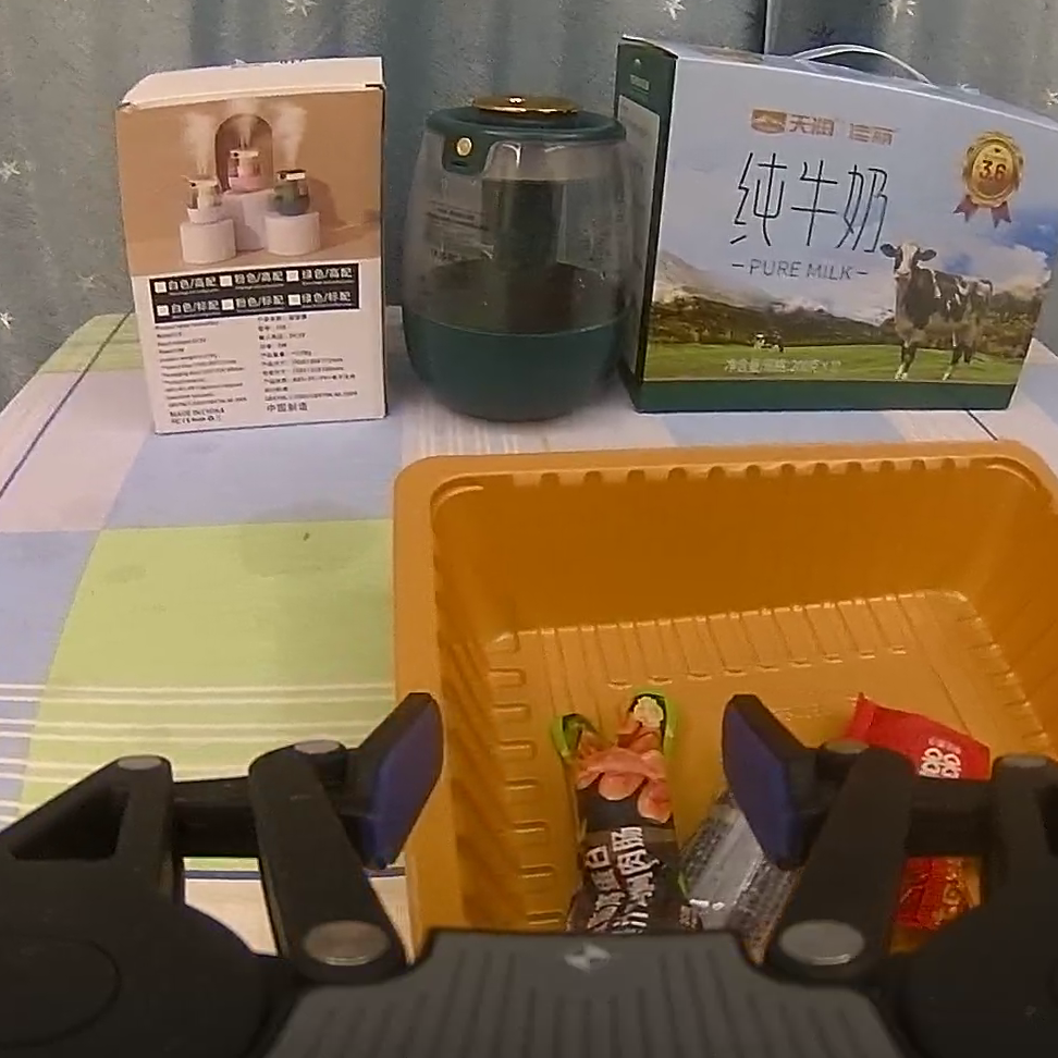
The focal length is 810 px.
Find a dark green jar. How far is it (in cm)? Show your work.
Position in the image: (516, 261)
Edge pixels: (405, 247), (619, 269)
Span in the image = sqrt((619 - 405)^2 + (269 - 247)^2) = 215 px
True span: about 10.9 cm
Depth = focal length * true span / span in the image = 810 * 10.9 / 215 = 41.1 cm
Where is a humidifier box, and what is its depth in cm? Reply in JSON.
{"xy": [260, 261], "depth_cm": 36.4}
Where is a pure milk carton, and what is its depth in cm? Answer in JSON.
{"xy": [848, 240], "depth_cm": 41.7}
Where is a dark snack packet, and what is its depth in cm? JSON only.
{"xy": [619, 806], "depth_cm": 21.8}
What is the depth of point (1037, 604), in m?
0.301
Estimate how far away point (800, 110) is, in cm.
36.9
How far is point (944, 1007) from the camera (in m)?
0.049
